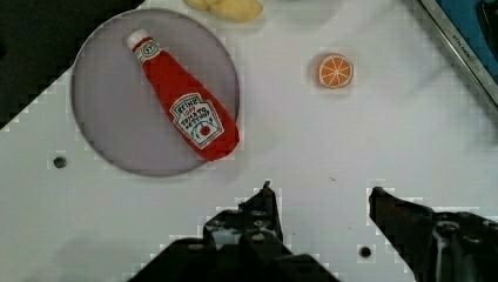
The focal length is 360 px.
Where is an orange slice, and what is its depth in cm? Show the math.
Position in the image: (335, 71)
Edges: (317, 71), (352, 71)
Apparent size = 352 - 317 = 35 px
Real size ≈ 5.3 cm
Distance = focal length · real size / apparent size = 360 · 5.3 / 35 = 54.5 cm
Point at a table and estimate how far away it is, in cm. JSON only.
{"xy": [329, 147], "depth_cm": 55.2}
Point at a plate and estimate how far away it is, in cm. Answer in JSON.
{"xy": [106, 118], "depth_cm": 52.7}
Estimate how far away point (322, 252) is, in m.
0.548
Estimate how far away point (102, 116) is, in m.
0.526
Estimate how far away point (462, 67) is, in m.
0.555
